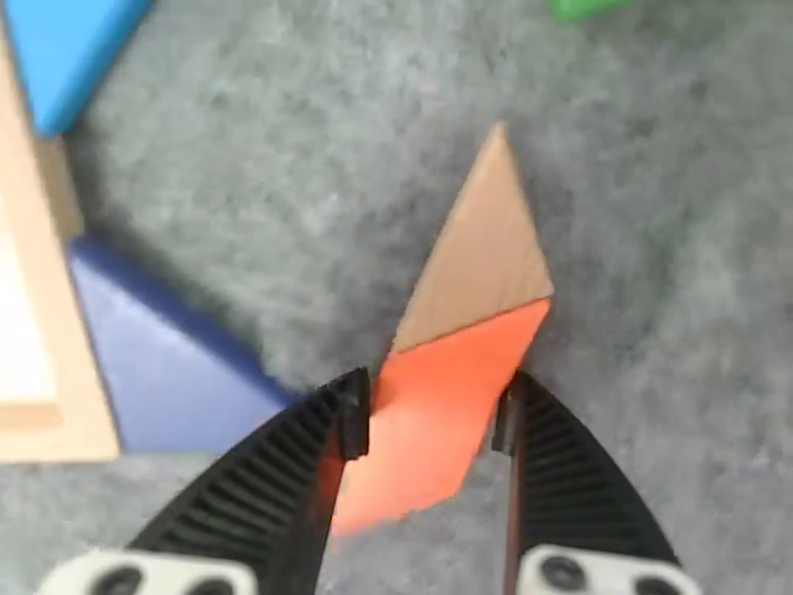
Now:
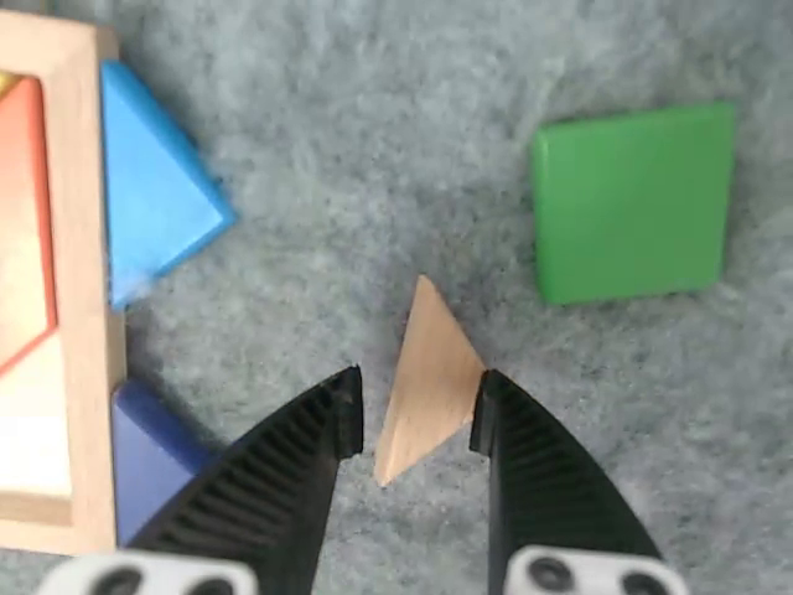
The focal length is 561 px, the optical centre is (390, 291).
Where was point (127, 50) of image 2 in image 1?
out of view
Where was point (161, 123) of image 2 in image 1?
out of view
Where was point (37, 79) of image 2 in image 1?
out of view
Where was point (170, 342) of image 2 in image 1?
[131, 186]
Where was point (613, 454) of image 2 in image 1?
[689, 232]
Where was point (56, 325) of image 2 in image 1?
out of view
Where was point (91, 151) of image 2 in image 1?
out of view
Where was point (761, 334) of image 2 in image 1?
out of view
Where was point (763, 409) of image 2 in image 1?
out of view
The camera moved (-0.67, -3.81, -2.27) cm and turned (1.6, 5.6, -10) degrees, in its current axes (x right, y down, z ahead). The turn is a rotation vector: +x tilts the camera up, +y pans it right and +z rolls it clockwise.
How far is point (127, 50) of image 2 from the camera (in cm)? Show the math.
Match in image 1: out of view, so can't triangulate
Depth by eye ≈ 10.5 cm
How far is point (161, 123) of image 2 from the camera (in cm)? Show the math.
Match in image 1: out of view, so can't triangulate
Depth by eye ≈ 10.3 cm
